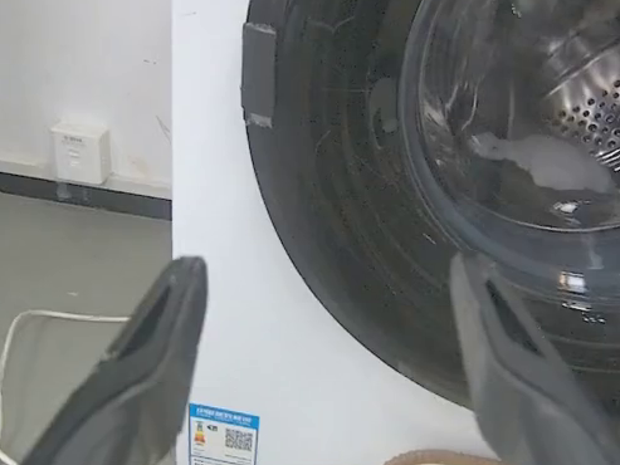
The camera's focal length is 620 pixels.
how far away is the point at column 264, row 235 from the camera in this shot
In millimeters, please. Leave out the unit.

476

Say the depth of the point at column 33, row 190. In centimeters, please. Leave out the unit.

119.4

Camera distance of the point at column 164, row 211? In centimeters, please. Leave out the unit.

116.5

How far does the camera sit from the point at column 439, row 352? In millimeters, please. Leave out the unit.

450

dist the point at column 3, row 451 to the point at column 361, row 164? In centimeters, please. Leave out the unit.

55.3

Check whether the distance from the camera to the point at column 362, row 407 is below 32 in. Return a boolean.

True

